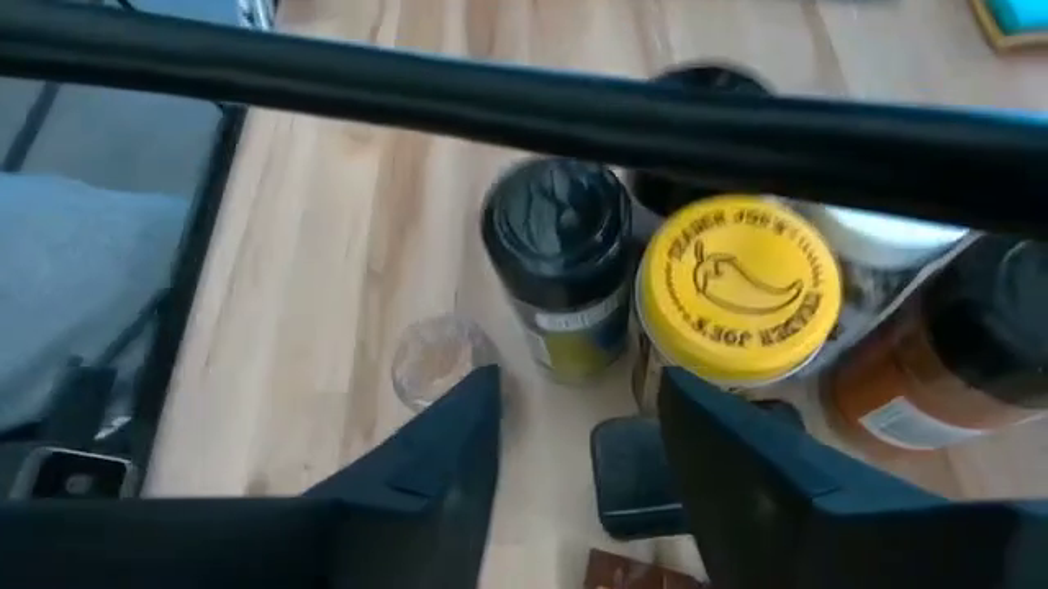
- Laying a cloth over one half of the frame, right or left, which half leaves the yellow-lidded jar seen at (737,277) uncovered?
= left
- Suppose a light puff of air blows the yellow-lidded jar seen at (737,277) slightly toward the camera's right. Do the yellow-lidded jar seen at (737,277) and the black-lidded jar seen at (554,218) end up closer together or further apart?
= further apart
